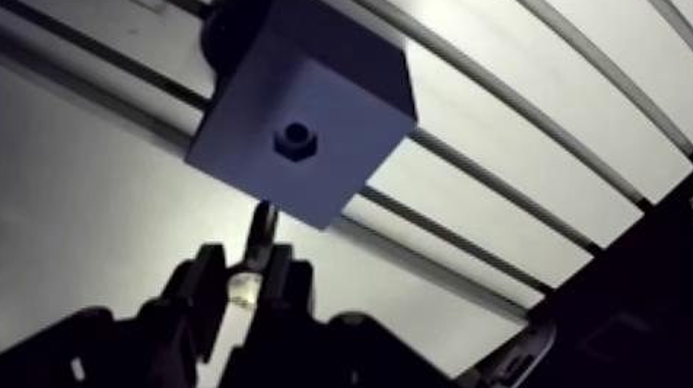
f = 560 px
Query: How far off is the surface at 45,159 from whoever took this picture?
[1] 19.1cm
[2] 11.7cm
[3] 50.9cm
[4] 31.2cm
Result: [4]
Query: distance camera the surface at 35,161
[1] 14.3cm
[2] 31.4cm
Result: [2]
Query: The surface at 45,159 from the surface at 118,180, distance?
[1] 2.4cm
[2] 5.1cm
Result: [2]
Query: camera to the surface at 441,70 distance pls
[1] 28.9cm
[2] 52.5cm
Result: [1]
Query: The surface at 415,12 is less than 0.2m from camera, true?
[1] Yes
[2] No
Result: [2]
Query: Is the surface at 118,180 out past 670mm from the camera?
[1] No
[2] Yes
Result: [1]
